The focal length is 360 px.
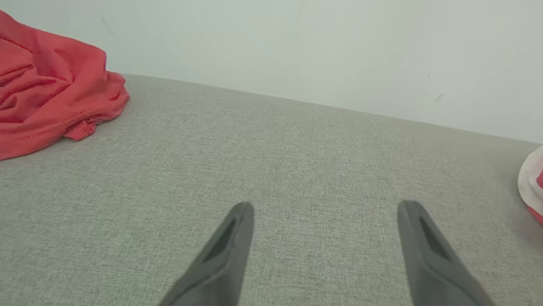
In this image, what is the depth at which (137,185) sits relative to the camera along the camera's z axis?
28.7 centimetres

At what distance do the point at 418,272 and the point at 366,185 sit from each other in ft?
0.75

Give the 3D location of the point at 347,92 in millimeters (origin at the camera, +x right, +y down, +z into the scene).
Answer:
(141, -110, 670)

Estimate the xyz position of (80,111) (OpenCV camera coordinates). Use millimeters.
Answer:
(-167, -35, 345)

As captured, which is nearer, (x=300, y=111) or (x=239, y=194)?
(x=239, y=194)

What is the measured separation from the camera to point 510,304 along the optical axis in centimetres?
21.0

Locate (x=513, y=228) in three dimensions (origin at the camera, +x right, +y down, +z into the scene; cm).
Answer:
(20.4, 6.2, 27.3)

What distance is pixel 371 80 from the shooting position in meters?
0.66

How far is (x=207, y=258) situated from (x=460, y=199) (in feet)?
0.93

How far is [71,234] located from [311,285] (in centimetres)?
15.6

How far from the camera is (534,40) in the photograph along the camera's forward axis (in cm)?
59.5

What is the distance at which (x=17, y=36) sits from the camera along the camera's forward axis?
1.196 ft

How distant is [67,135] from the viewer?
1.106ft

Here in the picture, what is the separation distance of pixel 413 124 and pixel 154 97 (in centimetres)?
32.4

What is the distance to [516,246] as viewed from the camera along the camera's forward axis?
256mm

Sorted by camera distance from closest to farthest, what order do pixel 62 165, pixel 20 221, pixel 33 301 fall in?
1. pixel 33 301
2. pixel 20 221
3. pixel 62 165

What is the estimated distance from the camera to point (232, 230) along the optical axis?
3.79 inches

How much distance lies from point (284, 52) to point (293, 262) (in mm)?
492

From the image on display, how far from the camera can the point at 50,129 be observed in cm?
32.5

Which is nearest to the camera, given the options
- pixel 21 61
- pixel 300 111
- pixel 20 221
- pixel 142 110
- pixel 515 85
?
pixel 20 221

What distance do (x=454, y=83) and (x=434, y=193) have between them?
0.41 metres

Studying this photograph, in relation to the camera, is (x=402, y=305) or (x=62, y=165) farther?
(x=62, y=165)

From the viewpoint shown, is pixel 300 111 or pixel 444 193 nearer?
pixel 444 193
